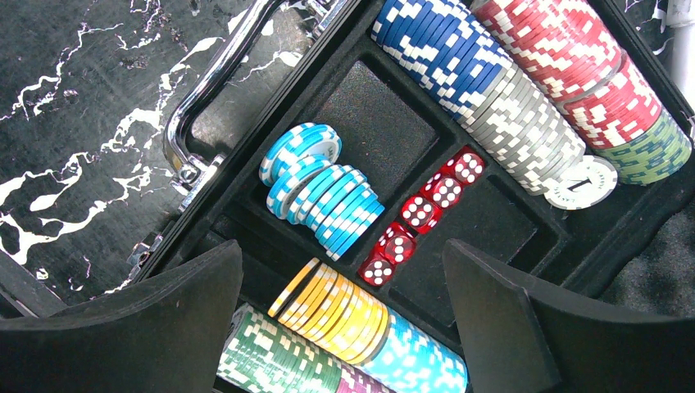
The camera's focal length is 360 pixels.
Operator: How broad is the red dice at (420,213) in cm? Format: JSON
Robot: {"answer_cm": 2}
Operator: what is distance between the black case at (348,89) and the red dice at (420,213)
(in cm) Format: JSON
Robot: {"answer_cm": 8}
Operator: camera to the black case at (348,89) distance pls
(in cm) Format: JSON
Robot: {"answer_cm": 19}
